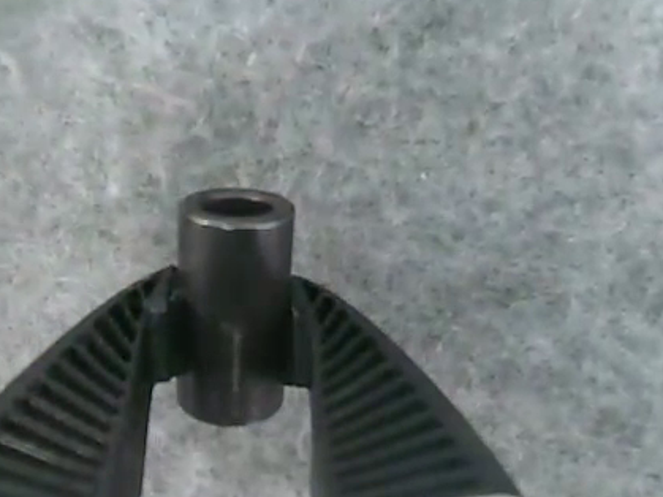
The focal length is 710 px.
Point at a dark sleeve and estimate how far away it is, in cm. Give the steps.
Position in the image: (238, 235)
Edge pixels: (235, 189), (235, 424)
Apparent size = 424 − 189 = 235 px
Real size ≈ 4.0 cm
Depth = focal length × real size / apparent size = 710 × 4.0 / 235 = 12.1 cm
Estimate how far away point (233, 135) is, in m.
0.143
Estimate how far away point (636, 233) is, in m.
0.138
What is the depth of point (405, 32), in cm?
14.2
